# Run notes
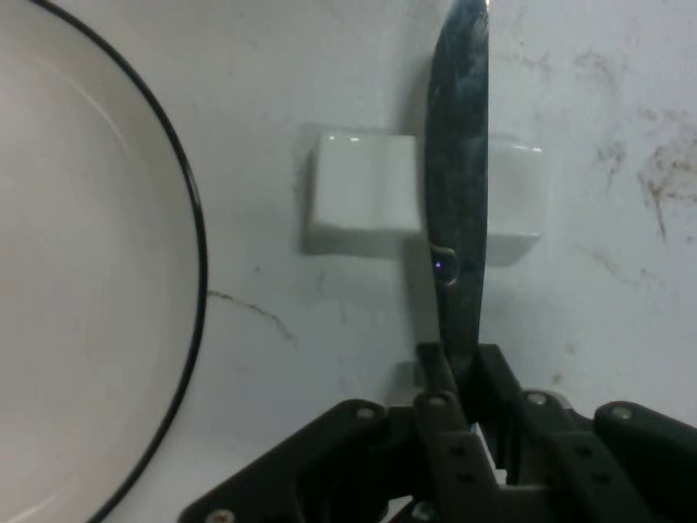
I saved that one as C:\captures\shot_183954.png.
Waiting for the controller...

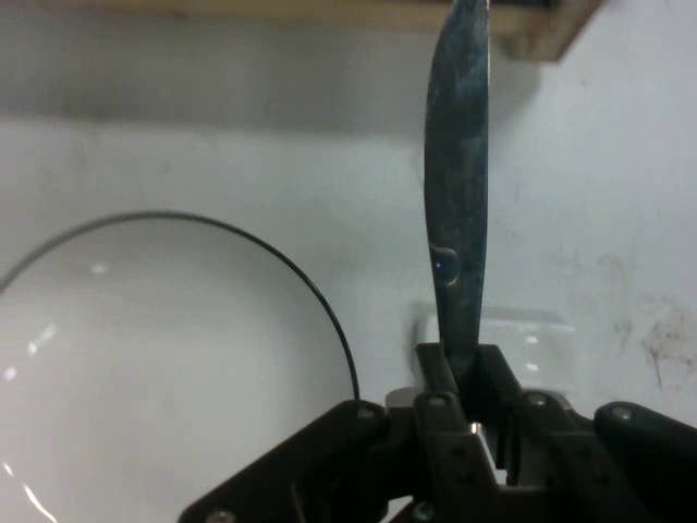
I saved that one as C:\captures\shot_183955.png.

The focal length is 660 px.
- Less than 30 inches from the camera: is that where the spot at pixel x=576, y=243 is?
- yes
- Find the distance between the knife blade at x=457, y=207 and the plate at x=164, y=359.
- roughly 7 inches
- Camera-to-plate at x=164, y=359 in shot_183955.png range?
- roughly 12 inches
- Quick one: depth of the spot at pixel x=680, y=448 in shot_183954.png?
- roughly 5 inches
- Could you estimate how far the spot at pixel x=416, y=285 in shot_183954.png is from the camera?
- roughly 8 inches
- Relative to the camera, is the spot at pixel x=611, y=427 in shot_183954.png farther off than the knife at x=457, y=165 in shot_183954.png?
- no
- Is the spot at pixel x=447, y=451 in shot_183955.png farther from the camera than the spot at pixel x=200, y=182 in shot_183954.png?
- no
